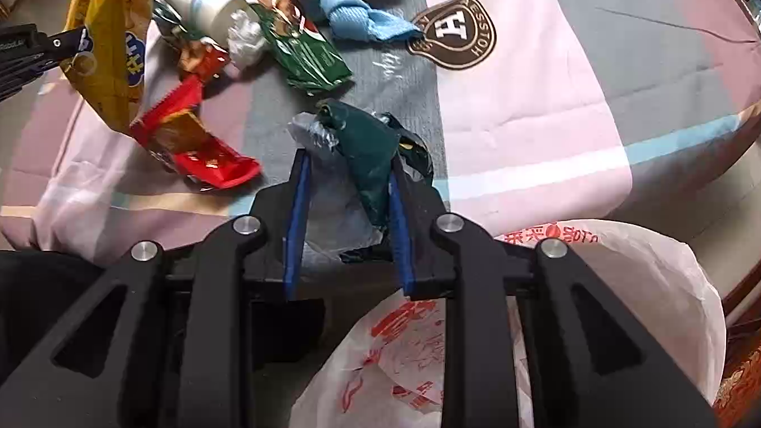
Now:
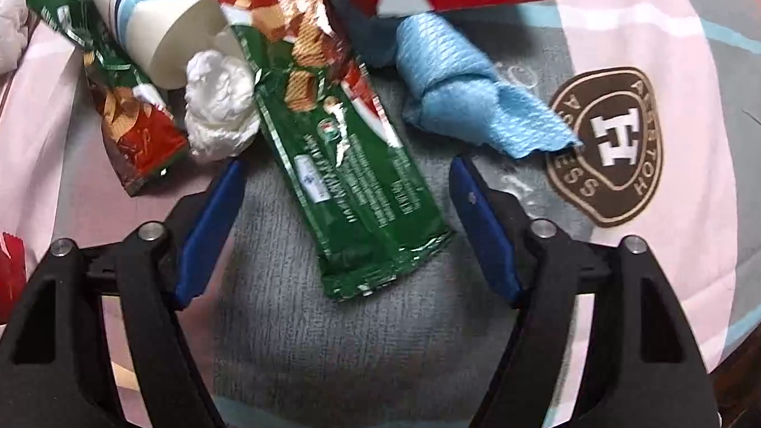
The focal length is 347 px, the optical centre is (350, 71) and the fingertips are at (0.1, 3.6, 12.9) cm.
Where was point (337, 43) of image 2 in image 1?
[296, 9]
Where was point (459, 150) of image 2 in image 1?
[360, 46]
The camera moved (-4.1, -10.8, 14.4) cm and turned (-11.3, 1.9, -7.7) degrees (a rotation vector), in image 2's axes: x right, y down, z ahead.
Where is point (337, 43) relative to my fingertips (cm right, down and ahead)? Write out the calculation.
Match in image 1: (296, 9)
Lens distortion: small
Corrected for the turn = (296, 9) rotated by (11.3, -1.9, 7.7) degrees = (295, -74)
Disparity in y = -74 - 43 = -117 px
Pixels from centre = -74 - 71 = -145 px
Depth = (focal length * move down - pixels from centre * move ahead) / disparity = (347 * (-10.8) - (-145) * 14.4) / (-117) = (-3747.6 - (-2088)) / (-117) = -1659.6 / (-117) = 14.2 cm
Right of the camera = (x - centre x) * depth / focal length = (337 - 350) * 14.2 / 347 = -0.5 cm
Down from the camera = (y - centre y) * depth / focal length = (43 - 71) * 14.2 / 347 = -1.1 cm
From the fingertips = (right, down, depth) - fingertips = (-0.5, -1.1, 14.2) - (0.1, 3.6, 12.9) = (-0.6, -4.7, 1.3) cm
Between the fingers? no
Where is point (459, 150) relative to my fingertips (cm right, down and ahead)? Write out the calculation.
Match in image 1: (360, 46)
Lens distortion: small
Corrected for the turn = (360, 46) rotated by (11.3, -1.9, 7.7) degrees = (357, -24)
Disparity in y = -24 - 150 = -174 px
Pixels from centre = -24 - 71 = -95 px
Depth = (focal length * move down - pixels from centre * move ahead) / disparity = (347 * (-10.8) - (-95) * 14.4) / (-174) = (-3747.6 - (-1368)) / (-174) = -2379.6 / (-174) = 13.7 cm
Right of the camera: about 4.5 cm
Down from the camera: about 3.3 cm
From the fingertips = (right, down, depth) - fingertips = (4.5, 3.3, 13.7) - (0.1, 3.6, 12.9) = (4.4, -0.3, 0.8) cm
Between the fingers? maybe
